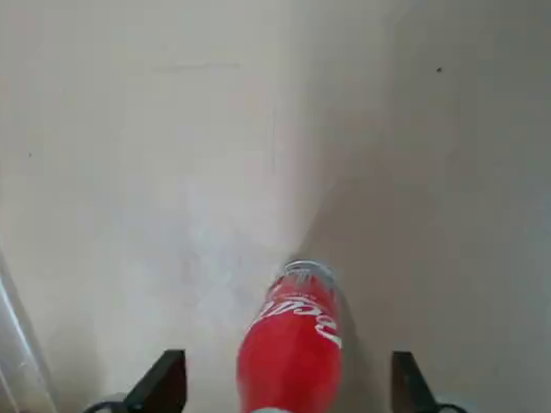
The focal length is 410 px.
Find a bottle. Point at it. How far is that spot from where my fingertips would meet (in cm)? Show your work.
Where the fingertips would meet: pixel (290, 362), depth ≈ 15.6 cm
Bottle: pixel (287, 365), depth ≈ 16.1 cm
Ahead = object depth − fingertip depth = 16.1 − 15.6 = 0.5 cm
Right of the fingertips ≈ -0.1 cm
Down from the fingertips ≈ 0.3 cm
Straight-line distance = √(ahead² + right² + down²) = √(0.5² + (-0.1)² + 0.3²) = 0.6 cm
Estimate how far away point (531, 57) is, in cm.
26.7
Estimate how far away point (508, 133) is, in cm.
27.6
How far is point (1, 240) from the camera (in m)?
0.312
